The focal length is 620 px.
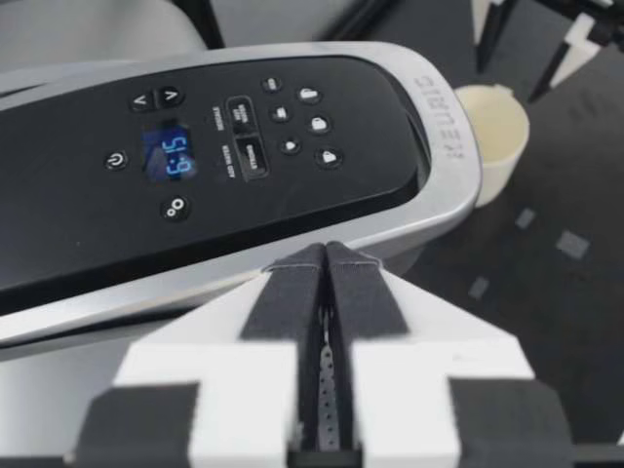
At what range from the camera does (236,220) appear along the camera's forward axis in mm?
224

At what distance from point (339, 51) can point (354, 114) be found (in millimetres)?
37

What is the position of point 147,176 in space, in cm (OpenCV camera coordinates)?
(-6.8, -2.0, 23.1)

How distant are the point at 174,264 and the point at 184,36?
0.438 feet

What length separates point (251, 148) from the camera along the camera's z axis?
0.237 m

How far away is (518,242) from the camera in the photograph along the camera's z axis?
0.547 metres

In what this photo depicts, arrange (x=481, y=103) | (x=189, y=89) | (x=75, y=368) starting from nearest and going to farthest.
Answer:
(x=75, y=368) → (x=189, y=89) → (x=481, y=103)

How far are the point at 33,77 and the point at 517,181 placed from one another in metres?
0.429

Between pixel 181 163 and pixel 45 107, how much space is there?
0.064 meters

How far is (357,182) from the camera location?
0.772 feet

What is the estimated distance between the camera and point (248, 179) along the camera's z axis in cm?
23.1

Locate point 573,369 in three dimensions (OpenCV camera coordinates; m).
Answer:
(0.193, 0.110, 0.495)

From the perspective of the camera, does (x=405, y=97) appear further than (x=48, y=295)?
Yes

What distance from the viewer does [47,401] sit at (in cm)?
20.4

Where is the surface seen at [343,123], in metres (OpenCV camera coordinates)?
(0.005, -0.043, 0.248)

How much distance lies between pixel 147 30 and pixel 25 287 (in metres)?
0.140

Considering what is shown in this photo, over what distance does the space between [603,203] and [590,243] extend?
0.139ft

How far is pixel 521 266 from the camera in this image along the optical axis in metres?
0.537

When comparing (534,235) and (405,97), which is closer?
(405,97)

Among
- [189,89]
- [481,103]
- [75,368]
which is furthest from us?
[481,103]

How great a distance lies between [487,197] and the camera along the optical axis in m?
0.550

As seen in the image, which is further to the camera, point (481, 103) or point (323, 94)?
point (481, 103)

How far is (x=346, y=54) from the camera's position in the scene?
269 mm
